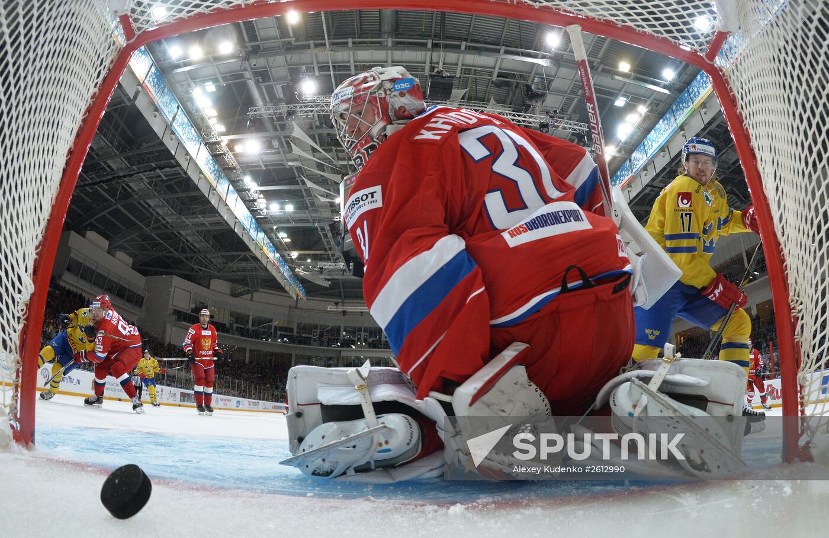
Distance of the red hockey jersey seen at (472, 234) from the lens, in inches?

62.8 inches from the camera.

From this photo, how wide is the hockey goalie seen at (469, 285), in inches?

41.1 inches wide.

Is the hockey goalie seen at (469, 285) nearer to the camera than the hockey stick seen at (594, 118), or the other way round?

The closer one is the hockey goalie.

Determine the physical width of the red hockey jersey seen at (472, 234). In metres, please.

Probably around 0.632 metres.

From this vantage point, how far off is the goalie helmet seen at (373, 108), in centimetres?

I'd say 186.0 centimetres.

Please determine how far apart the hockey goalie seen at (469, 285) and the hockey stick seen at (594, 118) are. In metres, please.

I get 0.972 metres.

